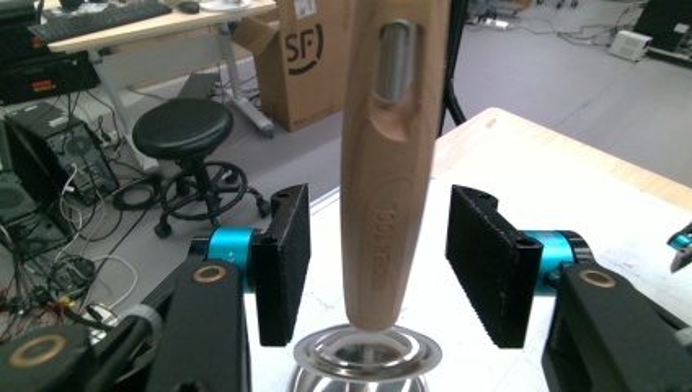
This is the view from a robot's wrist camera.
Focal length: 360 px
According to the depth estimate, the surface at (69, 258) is 4.1 ft from the camera.
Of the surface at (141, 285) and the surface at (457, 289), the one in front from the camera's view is the surface at (457, 289).
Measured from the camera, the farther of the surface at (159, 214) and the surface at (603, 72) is the surface at (603, 72).
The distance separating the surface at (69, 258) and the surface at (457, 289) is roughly 4.5 ft.
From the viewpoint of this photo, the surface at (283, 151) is 5.8 ft away.
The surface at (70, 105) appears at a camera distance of 6.1 ft.
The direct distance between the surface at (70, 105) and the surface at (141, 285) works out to 4.2 ft.
